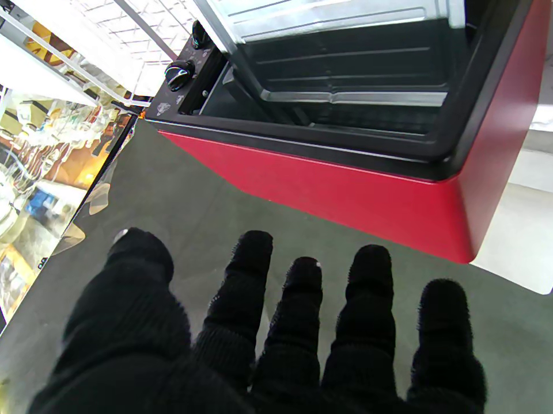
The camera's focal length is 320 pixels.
Query: What's the camera's distance to pixel (521, 110)?
Result: around 0.245 m
Query: Need depth of pixel (133, 88) from the camera.
Result: around 0.953 m
Query: I wonder if pixel (410, 287) is further away from the camera than pixel (484, 363). Yes or no?
Result: yes
Query: Give the depth of pixel (104, 251) relative to the camera.
Result: around 0.863 m
